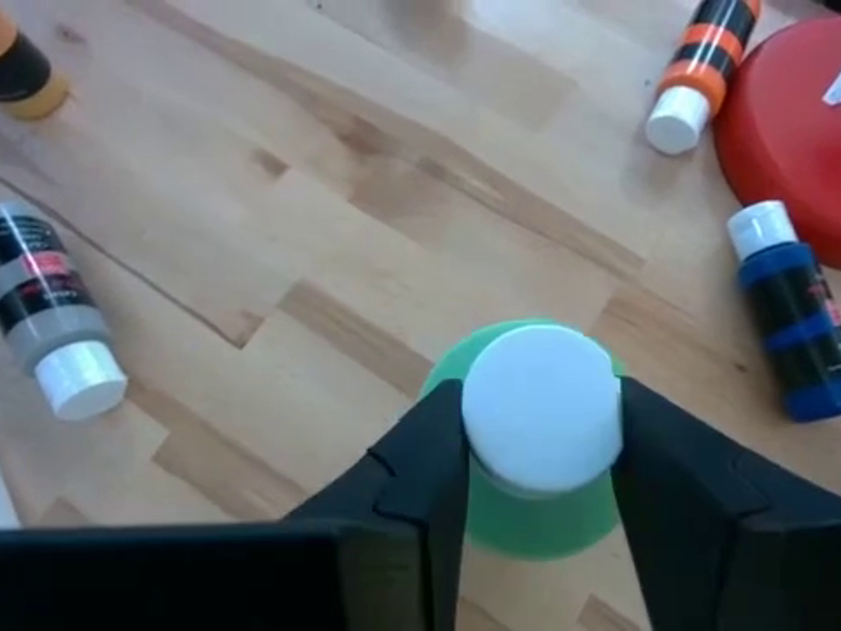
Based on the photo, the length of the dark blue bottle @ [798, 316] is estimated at 0.099 metres.
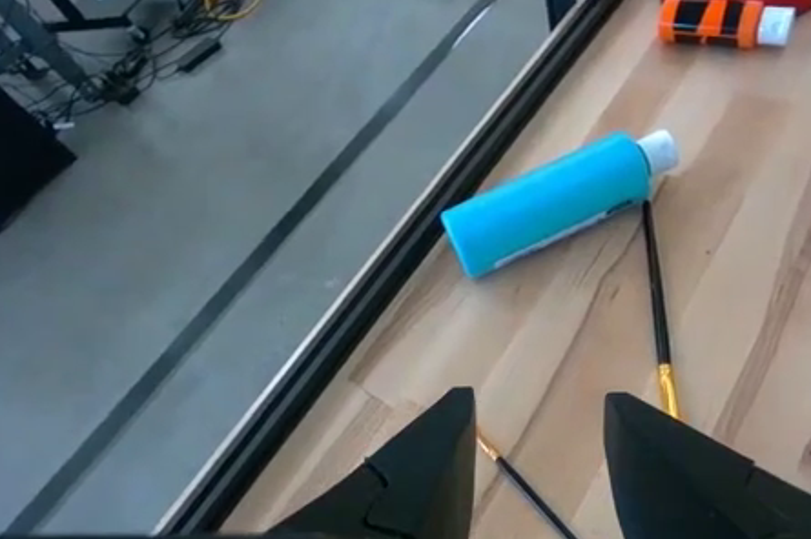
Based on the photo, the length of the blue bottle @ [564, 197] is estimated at 0.161 metres.
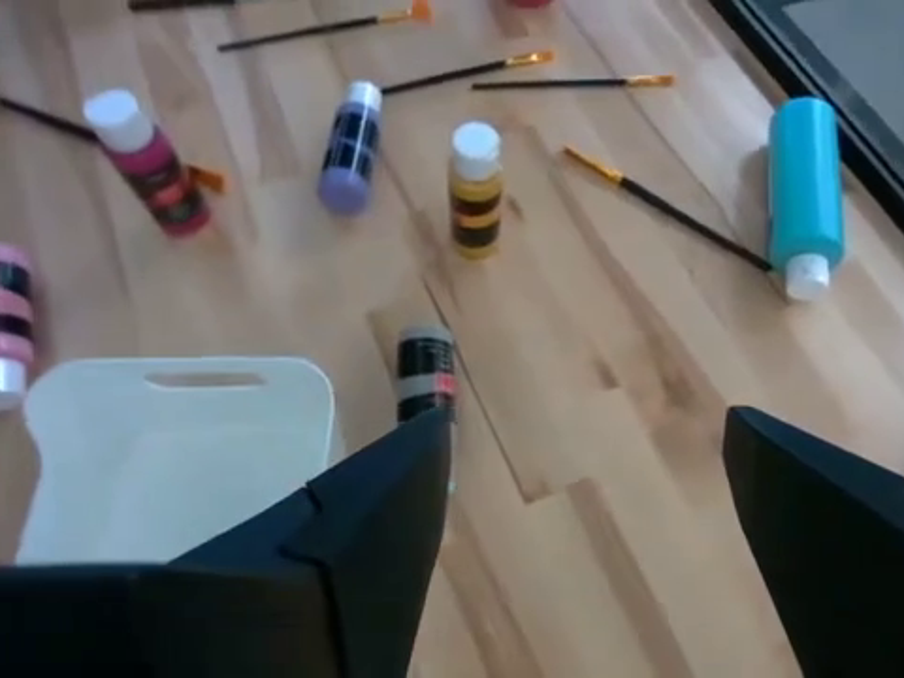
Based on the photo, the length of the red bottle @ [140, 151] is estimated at 0.098 metres.
